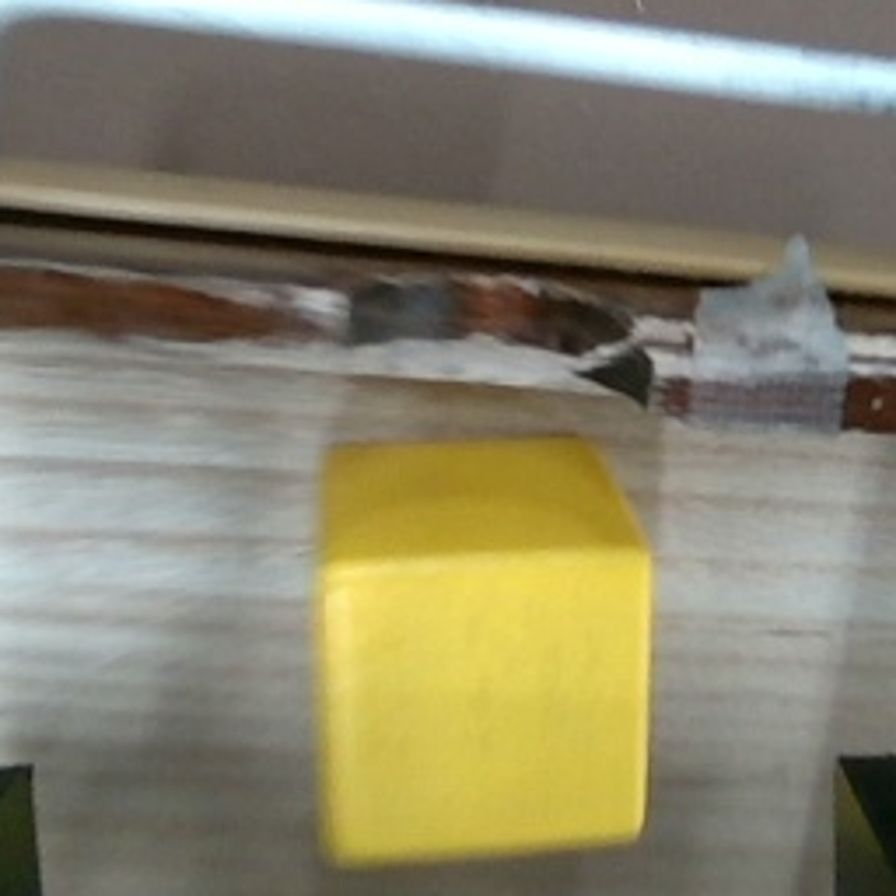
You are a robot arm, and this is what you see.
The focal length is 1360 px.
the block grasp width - 5 cm
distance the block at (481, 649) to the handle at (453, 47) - 8 cm
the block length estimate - 7 cm
